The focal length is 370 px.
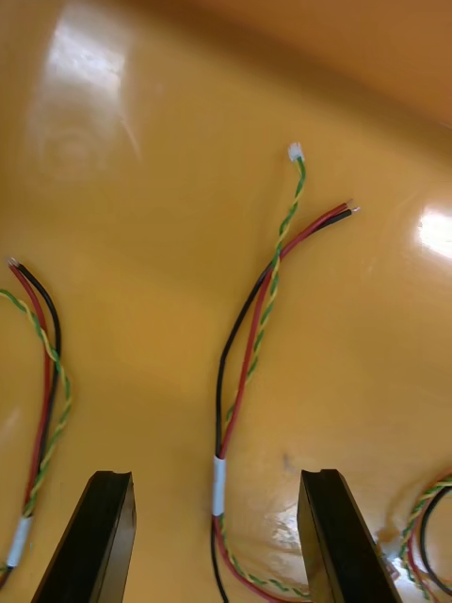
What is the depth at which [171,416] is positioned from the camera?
134 millimetres

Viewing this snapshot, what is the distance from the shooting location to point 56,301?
12.6cm

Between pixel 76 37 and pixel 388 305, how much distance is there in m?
0.128

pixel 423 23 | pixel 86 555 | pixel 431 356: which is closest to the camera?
pixel 86 555

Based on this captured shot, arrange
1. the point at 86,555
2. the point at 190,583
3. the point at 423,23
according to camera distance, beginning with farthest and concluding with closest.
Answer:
the point at 190,583 > the point at 423,23 > the point at 86,555

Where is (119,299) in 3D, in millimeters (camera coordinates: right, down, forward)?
(-33, -1, 126)

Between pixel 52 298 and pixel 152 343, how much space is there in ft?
0.122

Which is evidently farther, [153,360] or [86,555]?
[153,360]

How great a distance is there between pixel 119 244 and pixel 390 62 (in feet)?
0.324

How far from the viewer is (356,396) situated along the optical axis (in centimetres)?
13.1

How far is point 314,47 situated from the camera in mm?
108

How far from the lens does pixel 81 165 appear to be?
0.383 feet

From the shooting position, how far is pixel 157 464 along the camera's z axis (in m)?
0.139

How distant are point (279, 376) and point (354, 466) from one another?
1.82 inches

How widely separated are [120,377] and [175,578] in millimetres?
90

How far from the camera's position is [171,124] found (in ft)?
0.373

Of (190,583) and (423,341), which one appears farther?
(190,583)

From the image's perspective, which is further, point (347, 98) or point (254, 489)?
point (254, 489)

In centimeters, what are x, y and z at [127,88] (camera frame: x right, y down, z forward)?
(-2.7, -6.5, 11.2)

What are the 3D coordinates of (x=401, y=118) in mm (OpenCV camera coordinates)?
(56, -55, 111)

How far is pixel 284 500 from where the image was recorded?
141 mm

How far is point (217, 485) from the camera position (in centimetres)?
13.8

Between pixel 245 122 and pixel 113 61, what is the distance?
4.3 cm
